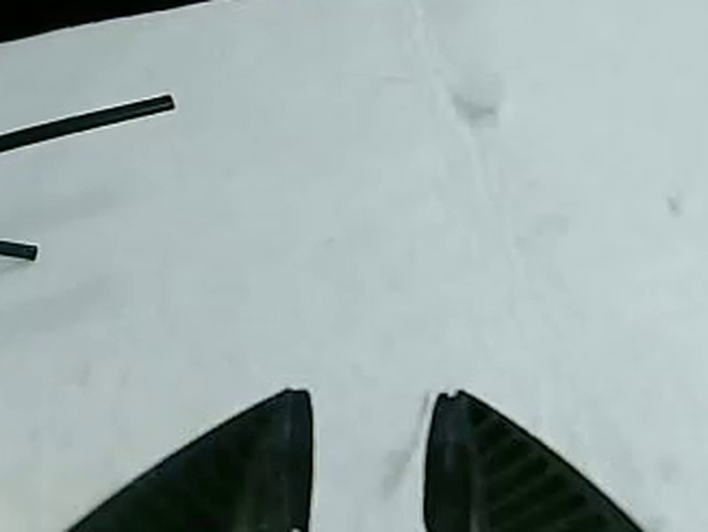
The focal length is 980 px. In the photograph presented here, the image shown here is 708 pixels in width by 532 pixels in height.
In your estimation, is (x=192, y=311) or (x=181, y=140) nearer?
(x=192, y=311)

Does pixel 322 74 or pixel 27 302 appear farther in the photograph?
pixel 322 74

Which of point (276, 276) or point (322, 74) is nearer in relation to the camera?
point (276, 276)

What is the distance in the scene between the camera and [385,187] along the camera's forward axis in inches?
13.68

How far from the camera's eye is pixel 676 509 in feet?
0.828

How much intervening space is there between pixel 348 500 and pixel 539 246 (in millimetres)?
109

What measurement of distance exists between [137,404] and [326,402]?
0.057 metres

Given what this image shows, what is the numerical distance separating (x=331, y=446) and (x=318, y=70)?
17.9cm

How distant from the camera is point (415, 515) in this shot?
259 millimetres

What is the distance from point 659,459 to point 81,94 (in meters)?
0.272

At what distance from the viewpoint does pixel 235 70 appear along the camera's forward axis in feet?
1.332

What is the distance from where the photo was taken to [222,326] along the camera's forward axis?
31.2 centimetres

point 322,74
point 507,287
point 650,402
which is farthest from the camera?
point 322,74

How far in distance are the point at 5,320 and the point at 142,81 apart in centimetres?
12.9

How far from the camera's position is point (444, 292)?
311 mm

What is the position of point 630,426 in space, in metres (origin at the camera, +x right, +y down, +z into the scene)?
(0.077, 0.045, 0.270)

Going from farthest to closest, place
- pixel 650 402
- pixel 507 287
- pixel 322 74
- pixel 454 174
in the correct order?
pixel 322 74, pixel 454 174, pixel 507 287, pixel 650 402

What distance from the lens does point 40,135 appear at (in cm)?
34.6

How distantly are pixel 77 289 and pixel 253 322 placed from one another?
0.064m

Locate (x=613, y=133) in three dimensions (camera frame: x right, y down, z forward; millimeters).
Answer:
(94, -48, 353)

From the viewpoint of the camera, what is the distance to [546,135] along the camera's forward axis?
1.170 feet

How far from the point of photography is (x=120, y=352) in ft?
1.015

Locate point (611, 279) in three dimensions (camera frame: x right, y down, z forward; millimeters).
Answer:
(81, 4, 307)
